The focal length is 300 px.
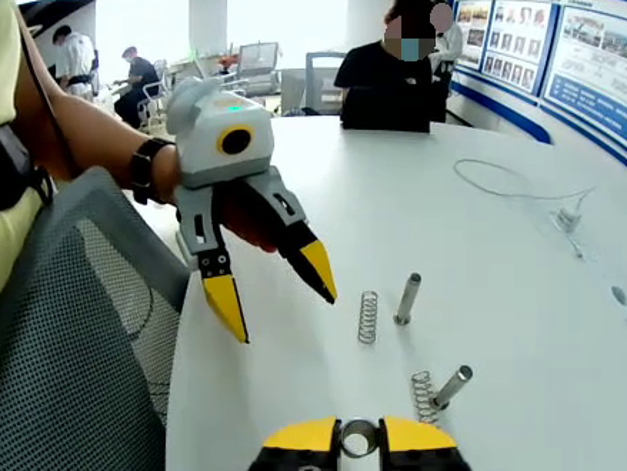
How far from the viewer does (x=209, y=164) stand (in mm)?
215

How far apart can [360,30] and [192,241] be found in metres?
4.428

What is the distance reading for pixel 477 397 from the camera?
200mm

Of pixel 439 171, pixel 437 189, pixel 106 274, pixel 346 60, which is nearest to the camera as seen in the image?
pixel 106 274

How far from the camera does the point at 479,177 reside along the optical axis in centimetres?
52.8

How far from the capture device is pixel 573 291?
0.286 m

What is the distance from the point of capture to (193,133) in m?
0.195

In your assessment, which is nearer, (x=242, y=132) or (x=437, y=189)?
(x=242, y=132)

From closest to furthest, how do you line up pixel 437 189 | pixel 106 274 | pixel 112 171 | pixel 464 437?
pixel 464 437
pixel 106 274
pixel 112 171
pixel 437 189

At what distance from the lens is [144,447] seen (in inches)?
7.34

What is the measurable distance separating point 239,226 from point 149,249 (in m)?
0.108

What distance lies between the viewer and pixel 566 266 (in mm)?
326

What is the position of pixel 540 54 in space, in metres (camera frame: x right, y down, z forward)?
(2.012, -1.862, 1.873)

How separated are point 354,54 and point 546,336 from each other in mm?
1162

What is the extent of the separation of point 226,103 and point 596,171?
3.931ft

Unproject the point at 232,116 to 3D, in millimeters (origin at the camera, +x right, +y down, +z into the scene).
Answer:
(-59, -85, 197)

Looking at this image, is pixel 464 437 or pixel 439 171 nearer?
pixel 464 437

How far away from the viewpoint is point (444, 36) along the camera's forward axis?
1.937m

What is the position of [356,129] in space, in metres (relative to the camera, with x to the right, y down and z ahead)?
(0.098, -0.266, 0.709)

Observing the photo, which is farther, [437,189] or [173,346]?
[437,189]

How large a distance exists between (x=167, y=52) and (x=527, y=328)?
15.802 feet

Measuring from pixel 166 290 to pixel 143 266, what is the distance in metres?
0.040

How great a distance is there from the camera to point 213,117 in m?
0.192
